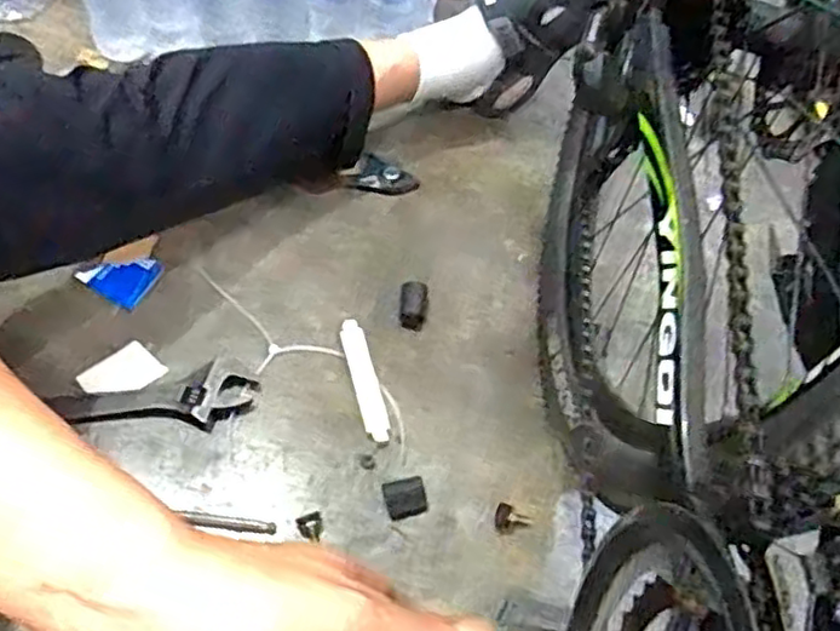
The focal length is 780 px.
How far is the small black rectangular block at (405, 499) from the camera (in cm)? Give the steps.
Edges: (384, 504), (426, 494)
Real size ≈ 3.7 cm
Size in the image = √((426 − 384)² + (504 − 494)²) = 43 px
Distance from the camera = focal length × real size ÷ size in the image = 780 × 3.7 ÷ 43 = 67.1 cm
